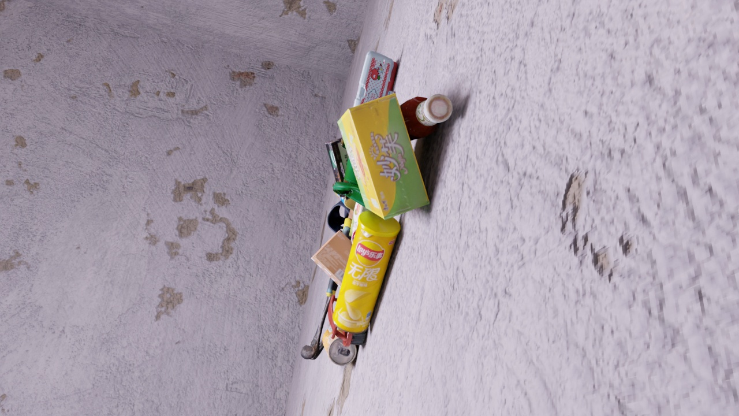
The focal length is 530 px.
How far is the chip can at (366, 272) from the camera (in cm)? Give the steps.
Edge pixels: (380, 217), (347, 332)
Real size across the line of sight ~ 20.4 cm
Size in pixels = sqrt((380 - 347)**2 + (332 - 217)**2) = 120 px
Distance = focal length * real size / size in pixels = 530 * 20.4 / 120 = 90.1 cm
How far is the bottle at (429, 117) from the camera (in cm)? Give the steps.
Edge pixels: (404, 122), (452, 106)
Real size across the line of sight ~ 7.0 cm
Size in pixels = sqrt((452 - 404)**2 + (122 - 106)**2) = 51 px
Distance = focal length * real size / size in pixels = 530 * 7.0 / 51 = 72.7 cm
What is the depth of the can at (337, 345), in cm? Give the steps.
Edge pixels: (321, 338), (354, 358)
Real size across the line of sight ~ 7.9 cm
Size in pixels = sqrt((354 - 321)**2 + (358 - 338)**2) = 39 px
Distance = focal length * real size / size in pixels = 530 * 7.9 / 39 = 107.4 cm
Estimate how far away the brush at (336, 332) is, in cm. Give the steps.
Edge pixels: (327, 305), (365, 345)
Real size across the line of sight ~ 10.6 cm
Size in pixels = sqrt((365 - 327)**2 + (345 - 305)**2) = 55 px
Distance = focal length * real size / size in pixels = 530 * 10.6 / 55 = 102.1 cm
